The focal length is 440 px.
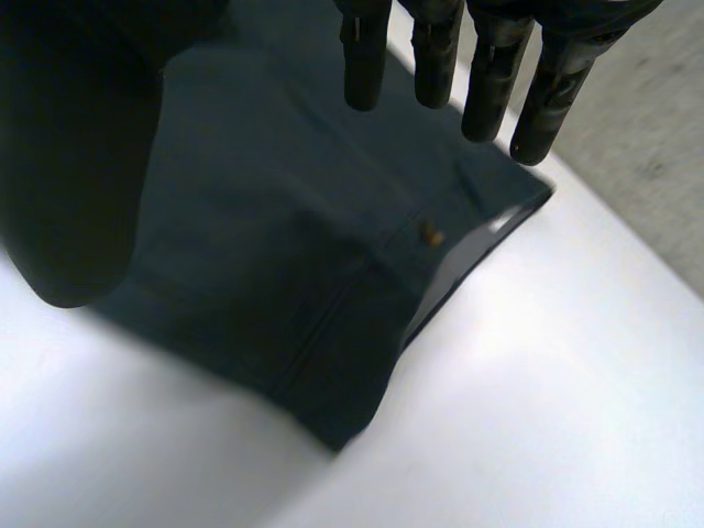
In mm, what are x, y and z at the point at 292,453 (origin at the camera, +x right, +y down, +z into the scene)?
(-23, 79, 176)

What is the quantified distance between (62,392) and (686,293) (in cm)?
66.0

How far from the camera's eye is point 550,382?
284 millimetres

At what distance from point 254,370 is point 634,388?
301mm

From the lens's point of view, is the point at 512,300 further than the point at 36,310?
Yes

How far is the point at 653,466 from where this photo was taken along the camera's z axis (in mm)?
284

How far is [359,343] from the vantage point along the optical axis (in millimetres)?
229

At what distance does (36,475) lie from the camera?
0.445ft

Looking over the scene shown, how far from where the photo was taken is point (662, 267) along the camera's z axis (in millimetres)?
561

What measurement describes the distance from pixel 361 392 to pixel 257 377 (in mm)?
52

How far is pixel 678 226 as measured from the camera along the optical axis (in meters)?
0.557

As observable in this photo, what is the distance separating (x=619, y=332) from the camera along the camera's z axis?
1.253 feet

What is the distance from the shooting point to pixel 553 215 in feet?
1.603

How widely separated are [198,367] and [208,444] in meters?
0.032

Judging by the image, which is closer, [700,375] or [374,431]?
[374,431]

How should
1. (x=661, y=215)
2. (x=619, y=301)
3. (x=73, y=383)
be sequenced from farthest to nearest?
(x=661, y=215) > (x=619, y=301) > (x=73, y=383)

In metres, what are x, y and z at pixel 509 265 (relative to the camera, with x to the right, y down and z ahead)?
(0.134, 0.004, 0.360)

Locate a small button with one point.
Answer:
(431, 233)
